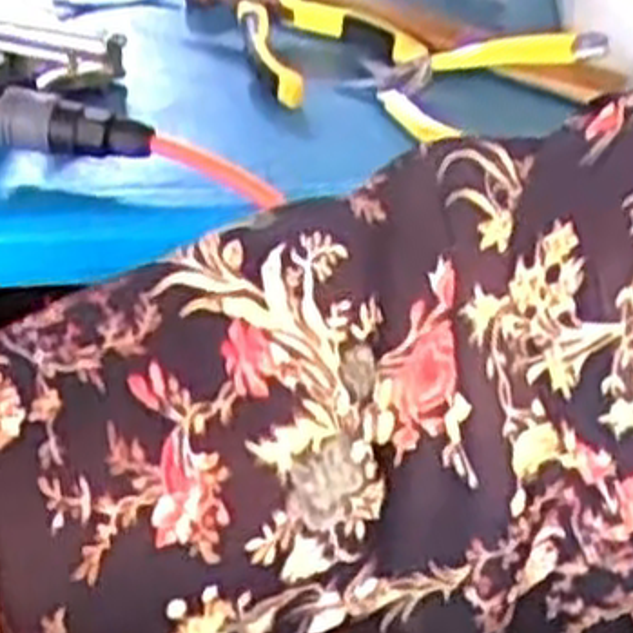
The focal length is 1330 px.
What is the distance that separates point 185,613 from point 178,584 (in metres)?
0.010

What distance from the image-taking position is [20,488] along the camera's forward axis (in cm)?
23.1

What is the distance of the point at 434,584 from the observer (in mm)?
292

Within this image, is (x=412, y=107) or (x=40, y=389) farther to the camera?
(x=412, y=107)

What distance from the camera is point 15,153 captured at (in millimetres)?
648

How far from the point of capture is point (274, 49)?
0.754m

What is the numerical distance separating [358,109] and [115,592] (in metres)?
0.503

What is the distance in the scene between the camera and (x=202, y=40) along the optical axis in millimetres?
800

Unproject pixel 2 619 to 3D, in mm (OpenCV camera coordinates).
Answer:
(-54, 52, 228)

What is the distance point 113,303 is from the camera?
256mm

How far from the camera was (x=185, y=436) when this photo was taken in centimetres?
24.4

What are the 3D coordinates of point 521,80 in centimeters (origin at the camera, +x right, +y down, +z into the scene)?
(11.3, -13.0, 73.9)

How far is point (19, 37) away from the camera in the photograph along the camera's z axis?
73.6 cm

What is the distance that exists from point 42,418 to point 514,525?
0.328 ft

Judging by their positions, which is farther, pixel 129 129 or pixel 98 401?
pixel 129 129

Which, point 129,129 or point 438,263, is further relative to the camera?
point 129,129

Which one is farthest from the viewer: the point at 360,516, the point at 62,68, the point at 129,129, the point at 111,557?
the point at 62,68

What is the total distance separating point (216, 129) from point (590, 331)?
1.627 feet

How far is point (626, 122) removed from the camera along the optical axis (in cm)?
26.0

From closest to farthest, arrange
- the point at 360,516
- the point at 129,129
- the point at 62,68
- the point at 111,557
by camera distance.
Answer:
the point at 111,557
the point at 360,516
the point at 129,129
the point at 62,68

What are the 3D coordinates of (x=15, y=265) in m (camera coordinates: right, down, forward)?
(-0.142, -0.024, 0.623)

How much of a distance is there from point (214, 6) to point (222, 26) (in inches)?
1.27

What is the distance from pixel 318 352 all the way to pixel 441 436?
1.48 inches
